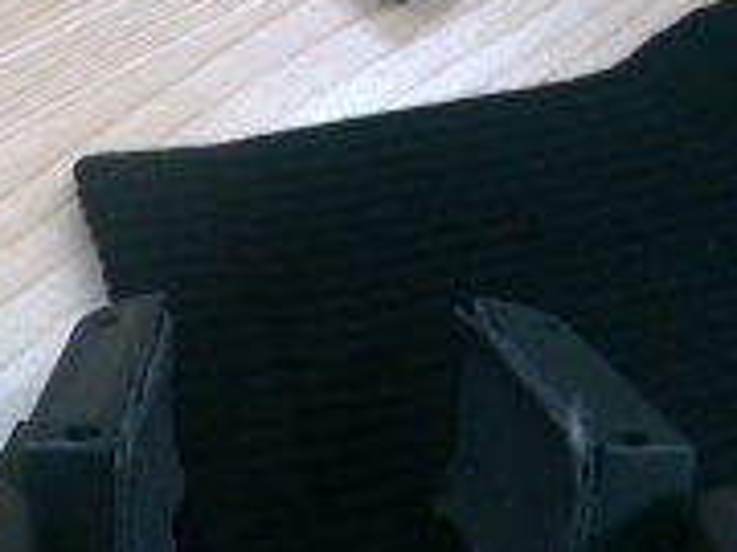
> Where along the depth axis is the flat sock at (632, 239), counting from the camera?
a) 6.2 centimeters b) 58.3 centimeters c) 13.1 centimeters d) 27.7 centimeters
c
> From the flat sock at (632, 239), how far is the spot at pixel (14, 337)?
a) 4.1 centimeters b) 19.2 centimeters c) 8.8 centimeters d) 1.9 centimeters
c
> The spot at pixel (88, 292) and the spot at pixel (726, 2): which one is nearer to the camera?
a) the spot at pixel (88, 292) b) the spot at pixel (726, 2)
a
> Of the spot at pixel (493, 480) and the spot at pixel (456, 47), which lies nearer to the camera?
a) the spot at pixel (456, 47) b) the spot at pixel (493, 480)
b
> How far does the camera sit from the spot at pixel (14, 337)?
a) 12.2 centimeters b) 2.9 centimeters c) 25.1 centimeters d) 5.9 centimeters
a
